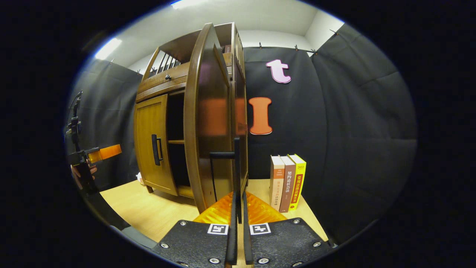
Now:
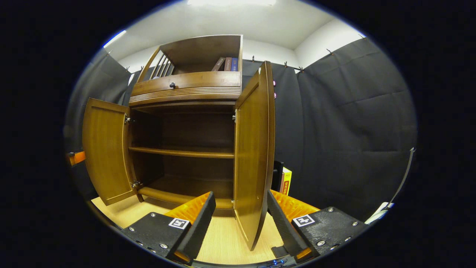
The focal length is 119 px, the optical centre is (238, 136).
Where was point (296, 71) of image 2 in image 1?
[309, 54]
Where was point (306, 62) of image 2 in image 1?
[317, 45]
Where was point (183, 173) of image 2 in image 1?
hidden
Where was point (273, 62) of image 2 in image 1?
[284, 46]
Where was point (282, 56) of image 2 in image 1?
[291, 41]
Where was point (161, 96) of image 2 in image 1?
[161, 88]
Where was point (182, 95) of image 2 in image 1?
[177, 84]
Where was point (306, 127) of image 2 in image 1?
[328, 112]
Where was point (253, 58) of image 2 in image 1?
[259, 44]
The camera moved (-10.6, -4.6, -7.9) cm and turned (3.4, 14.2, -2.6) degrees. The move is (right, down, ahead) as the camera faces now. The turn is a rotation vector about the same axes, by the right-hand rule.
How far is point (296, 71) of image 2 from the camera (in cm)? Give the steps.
Same point in image 1: (309, 54)
Lens distortion: too large to triangulate
Depth: about 109.8 cm
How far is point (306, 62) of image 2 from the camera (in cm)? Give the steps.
Same point in image 1: (317, 45)
Lens distortion: too large to triangulate
Depth: about 134.3 cm
